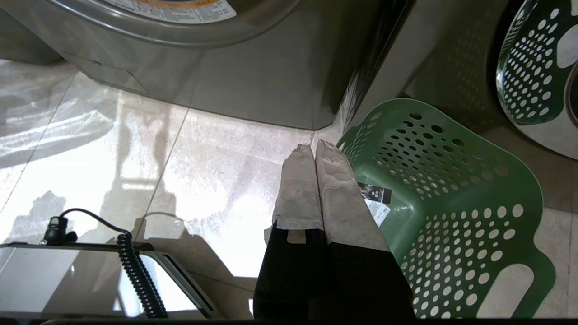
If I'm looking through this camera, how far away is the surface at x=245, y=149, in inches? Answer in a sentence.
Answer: The surface at x=245, y=149 appears at a camera distance of 29.4 in.
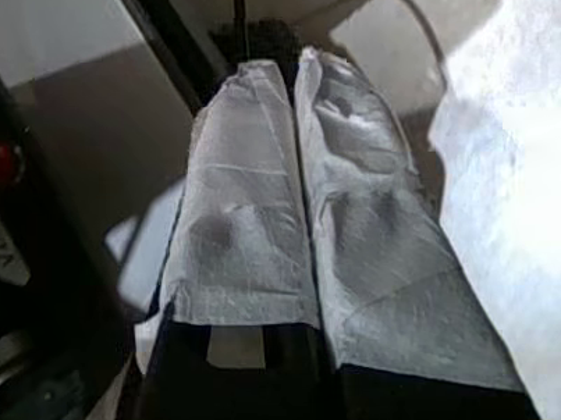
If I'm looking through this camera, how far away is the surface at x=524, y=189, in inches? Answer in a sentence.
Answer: The surface at x=524, y=189 appears at a camera distance of 24.5 in.
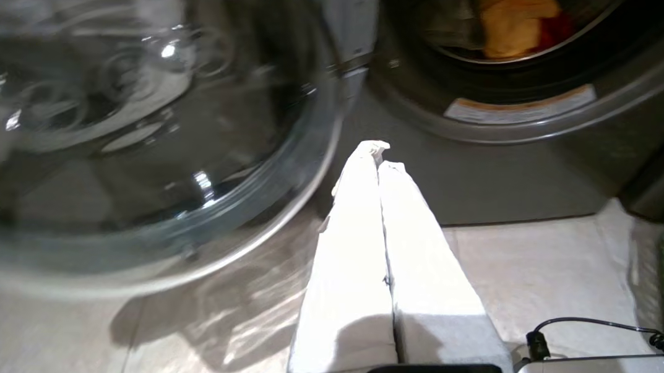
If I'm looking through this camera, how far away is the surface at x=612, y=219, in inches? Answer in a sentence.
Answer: The surface at x=612, y=219 appears at a camera distance of 36.0 in.
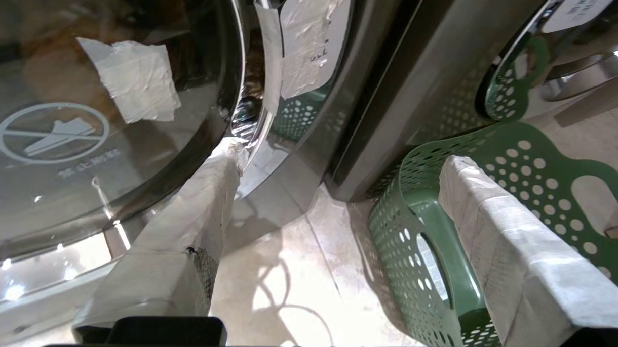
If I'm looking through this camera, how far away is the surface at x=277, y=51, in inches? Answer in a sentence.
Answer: The surface at x=277, y=51 appears at a camera distance of 7.9 in.
